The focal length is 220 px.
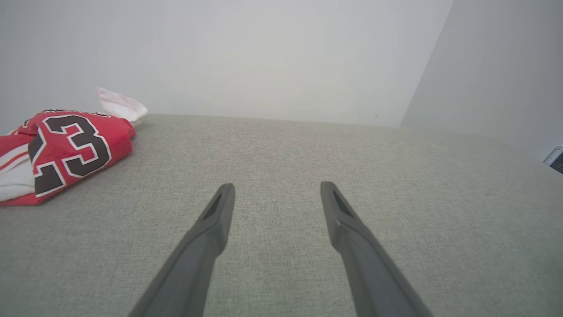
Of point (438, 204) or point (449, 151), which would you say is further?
point (449, 151)

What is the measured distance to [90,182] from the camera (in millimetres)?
246

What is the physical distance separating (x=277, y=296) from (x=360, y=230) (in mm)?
136

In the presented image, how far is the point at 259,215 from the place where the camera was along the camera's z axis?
227 mm

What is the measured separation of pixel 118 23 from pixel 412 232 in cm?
70.2

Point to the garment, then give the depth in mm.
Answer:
[66, 147], 216 mm

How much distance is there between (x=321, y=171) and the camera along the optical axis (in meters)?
0.296

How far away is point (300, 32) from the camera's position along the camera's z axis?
56.9cm

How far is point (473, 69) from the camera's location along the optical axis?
69.5 cm

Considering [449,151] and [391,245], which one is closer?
[391,245]

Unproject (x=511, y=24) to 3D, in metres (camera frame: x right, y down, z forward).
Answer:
(0.732, -0.399, 0.630)

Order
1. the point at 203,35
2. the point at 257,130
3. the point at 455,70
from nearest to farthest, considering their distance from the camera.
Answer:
the point at 257,130 < the point at 203,35 < the point at 455,70

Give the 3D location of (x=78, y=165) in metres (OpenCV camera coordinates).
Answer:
(-0.216, 0.016, 0.225)

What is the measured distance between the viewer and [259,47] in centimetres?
57.3

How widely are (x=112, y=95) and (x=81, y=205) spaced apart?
23.2 centimetres

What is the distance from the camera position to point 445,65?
0.680m

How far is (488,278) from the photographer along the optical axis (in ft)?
0.658

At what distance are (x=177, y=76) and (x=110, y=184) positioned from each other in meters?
0.417
